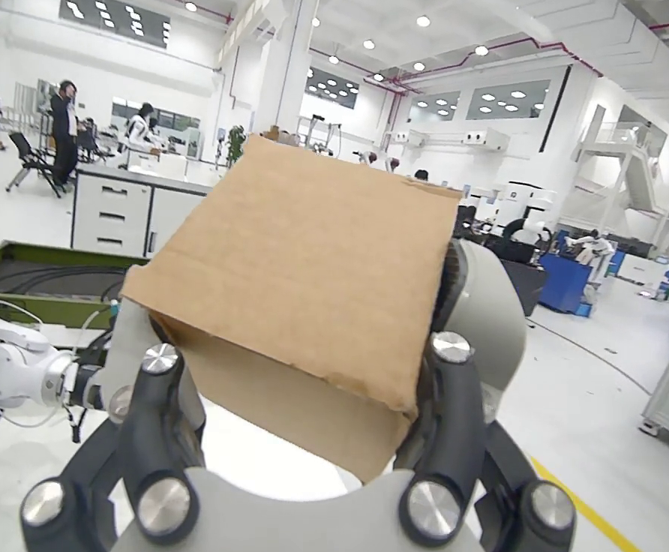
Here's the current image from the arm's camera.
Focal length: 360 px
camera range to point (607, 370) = 331 cm
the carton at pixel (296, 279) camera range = 10 cm
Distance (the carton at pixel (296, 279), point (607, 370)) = 414 cm
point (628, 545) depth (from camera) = 145 cm
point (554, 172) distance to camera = 610 cm
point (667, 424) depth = 241 cm
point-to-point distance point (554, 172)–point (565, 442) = 540 cm
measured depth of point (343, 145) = 669 cm
